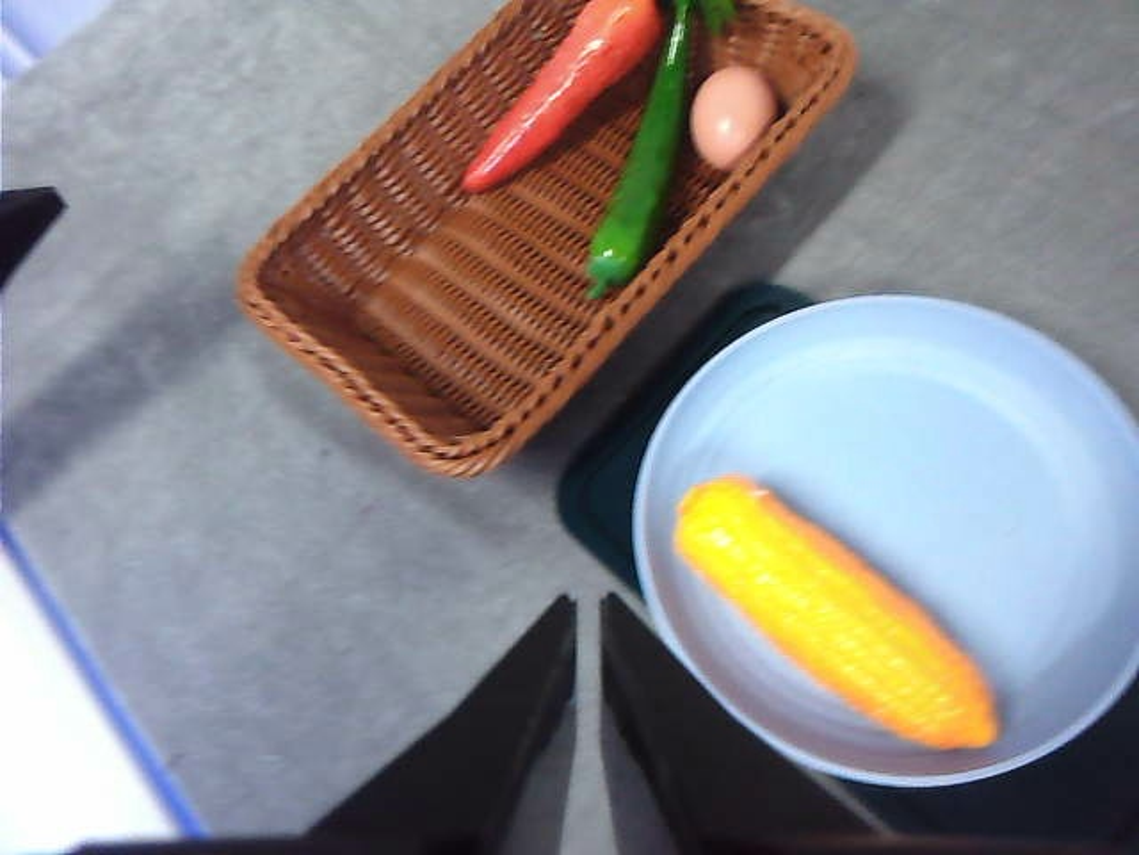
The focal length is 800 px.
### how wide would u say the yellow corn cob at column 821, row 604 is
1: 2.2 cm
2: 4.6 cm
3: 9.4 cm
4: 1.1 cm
2

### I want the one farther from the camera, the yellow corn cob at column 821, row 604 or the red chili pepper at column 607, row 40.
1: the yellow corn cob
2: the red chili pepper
2

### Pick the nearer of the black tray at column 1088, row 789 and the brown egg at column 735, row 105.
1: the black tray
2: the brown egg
1

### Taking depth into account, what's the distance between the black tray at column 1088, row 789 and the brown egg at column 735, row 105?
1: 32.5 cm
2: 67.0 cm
1

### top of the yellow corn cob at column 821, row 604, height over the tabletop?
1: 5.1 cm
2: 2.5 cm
1

